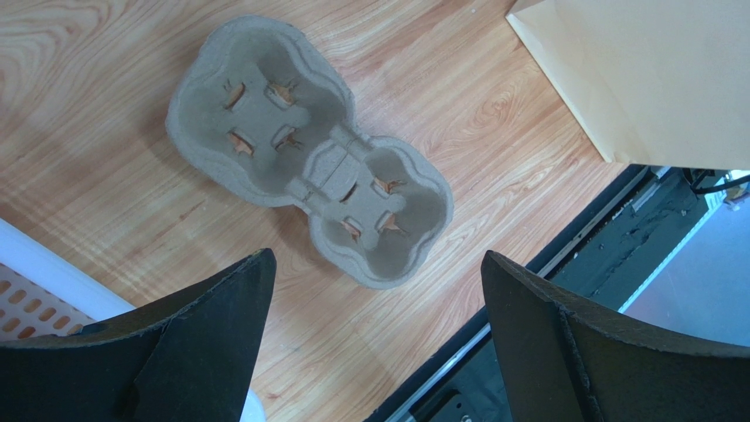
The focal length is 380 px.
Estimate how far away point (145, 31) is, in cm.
24.3
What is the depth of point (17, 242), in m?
0.151
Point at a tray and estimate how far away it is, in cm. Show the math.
Position in the image: (308, 167)
Edges: (194, 62), (440, 235)
Apparent span = sqrt((440 - 194)**2 + (235 - 62)**2) = 301 px
Actual span ~ 20.7 cm
Distance = focal length * actual span / apparent span = 380 * 20.7 / 301 = 26.1 cm
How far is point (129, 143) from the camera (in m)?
0.250
